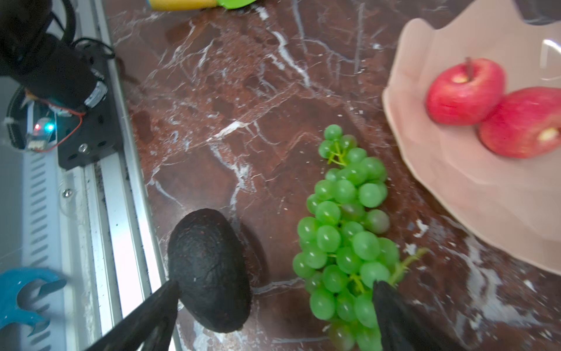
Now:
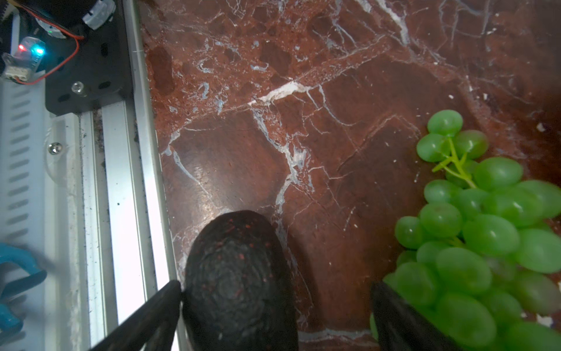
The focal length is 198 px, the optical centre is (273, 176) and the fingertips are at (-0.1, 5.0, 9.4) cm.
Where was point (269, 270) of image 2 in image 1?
[220, 237]
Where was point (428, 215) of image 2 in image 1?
[317, 189]
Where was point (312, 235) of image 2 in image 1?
[257, 221]
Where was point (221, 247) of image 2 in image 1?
[188, 230]
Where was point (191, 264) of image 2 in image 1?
[171, 246]
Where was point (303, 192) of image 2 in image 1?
[248, 193]
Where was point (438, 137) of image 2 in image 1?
[327, 142]
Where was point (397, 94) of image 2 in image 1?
[305, 119]
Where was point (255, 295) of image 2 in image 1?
[213, 252]
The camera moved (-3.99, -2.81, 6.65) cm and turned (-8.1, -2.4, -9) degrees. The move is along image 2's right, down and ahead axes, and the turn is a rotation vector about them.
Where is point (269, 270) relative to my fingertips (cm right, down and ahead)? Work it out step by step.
Same point in image 1: (220, 237)
Lens distortion: small
Corrected for the turn = (220, 237) rotated by (8.1, 2.4, 9) degrees = (224, 199)
Parallax in y = 199 - 270 = -71 px
Pixels from centre = 199 - 176 = 23 px
Depth = (focal length × move down - pixels from centre × move ahead) / parallax = (198 × (-2.81) - 23 × 6.65) / (-71) = (-556.38 - 152.95) / (-71) = -709.33 / (-71) = 10.0 cm
Right of the camera ≈ -0.2 cm
Down from the camera ≈ 4.4 cm
From the fingertips = (right, down, depth) - fingertips = (-0.2, 4.4, 10.0) - (-0.1, 5.0, 9.4) = (-0.1, -0.6, 0.6) cm
Between the fingers? maybe
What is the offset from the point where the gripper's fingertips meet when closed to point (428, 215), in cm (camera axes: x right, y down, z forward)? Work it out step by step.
Same point in image 1: (317, 189)
Lens distortion: small
Corrected for the turn = (317, 189) rotated by (8.1, 2.4, 9) degrees = (325, 169)
Parallax in x = 325 - 428 = -103 px
Pixels from centre = 325 - 273 = 52 px
Depth = (focal length × move right - pixels from centre × move ahead) / parallax = (198 × (-3.99) - 52 × 6.65) / (-103) = (-790.02 - 345.8) / (-103) = -1135.82 / (-103) = 11.0 cm
Right of the camera ≈ 8.6 cm
Down from the camera ≈ 2.0 cm
From the fingertips = (right, down, depth) - fingertips = (8.6, 2.0, 11.0) - (-0.1, 5.0, 9.4) = (8.7, -3.0, 1.6) cm
Between the fingers? no
